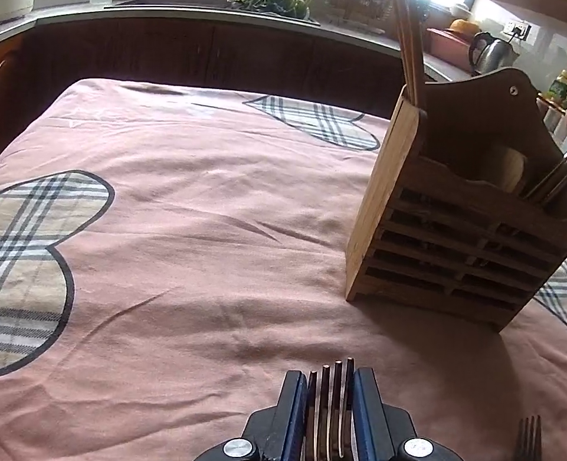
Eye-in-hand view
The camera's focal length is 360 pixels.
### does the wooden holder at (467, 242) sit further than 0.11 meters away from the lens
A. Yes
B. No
A. Yes

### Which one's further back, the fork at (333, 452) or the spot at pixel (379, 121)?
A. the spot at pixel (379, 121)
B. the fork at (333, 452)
A. the spot at pixel (379, 121)

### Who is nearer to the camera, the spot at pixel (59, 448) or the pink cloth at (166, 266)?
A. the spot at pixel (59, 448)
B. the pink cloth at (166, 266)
A. the spot at pixel (59, 448)

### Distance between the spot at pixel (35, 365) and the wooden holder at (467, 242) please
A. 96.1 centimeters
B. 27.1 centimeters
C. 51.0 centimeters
B. 27.1 centimeters

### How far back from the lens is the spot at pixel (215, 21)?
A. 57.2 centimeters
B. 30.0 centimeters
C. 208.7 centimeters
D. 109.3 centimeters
D. 109.3 centimeters

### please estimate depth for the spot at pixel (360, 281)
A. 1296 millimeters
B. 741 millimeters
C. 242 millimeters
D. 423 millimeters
C. 242 millimeters

